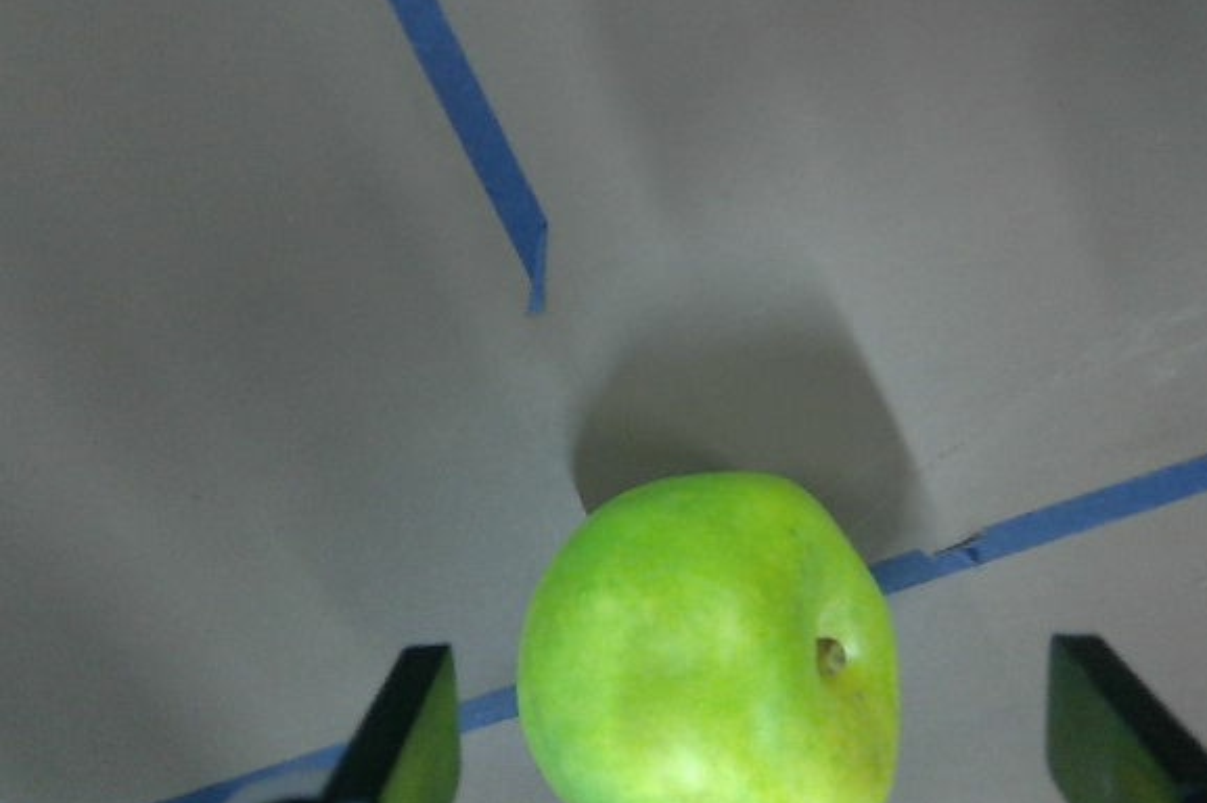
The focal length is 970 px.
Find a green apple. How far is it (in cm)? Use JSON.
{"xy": [708, 647], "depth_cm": 19.1}
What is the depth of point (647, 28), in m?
0.208
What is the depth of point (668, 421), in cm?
23.7
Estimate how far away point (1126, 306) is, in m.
0.219
